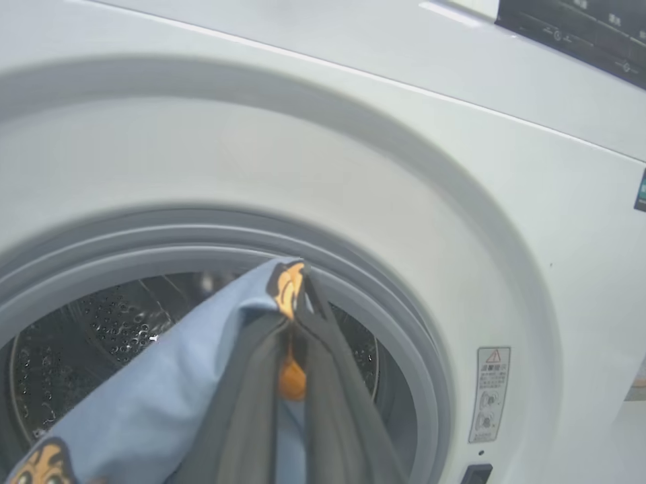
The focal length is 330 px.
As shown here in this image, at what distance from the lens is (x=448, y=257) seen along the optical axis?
19.7 centimetres

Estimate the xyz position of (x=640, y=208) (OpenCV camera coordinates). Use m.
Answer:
(0.198, -0.021, 0.211)

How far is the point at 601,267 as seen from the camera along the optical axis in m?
0.214

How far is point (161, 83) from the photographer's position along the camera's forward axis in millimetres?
134

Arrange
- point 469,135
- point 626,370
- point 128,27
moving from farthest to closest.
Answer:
1. point 626,370
2. point 469,135
3. point 128,27

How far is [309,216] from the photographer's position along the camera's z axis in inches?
6.68

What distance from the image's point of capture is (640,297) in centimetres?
23.1

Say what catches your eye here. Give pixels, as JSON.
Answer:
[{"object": "cloth", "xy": [153, 403]}]

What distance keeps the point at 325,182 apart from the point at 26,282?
0.150 metres

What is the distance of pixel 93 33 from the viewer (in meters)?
0.120

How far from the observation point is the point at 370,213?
17.7cm

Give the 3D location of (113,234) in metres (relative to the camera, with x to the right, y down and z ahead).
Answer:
(-0.098, -0.003, 0.146)

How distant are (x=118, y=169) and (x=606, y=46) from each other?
10.46 inches

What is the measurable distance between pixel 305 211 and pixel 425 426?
0.172 meters

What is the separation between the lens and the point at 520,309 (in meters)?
0.218

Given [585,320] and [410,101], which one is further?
[585,320]

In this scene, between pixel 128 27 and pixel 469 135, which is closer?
pixel 128 27

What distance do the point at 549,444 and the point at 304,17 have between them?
1.069 feet
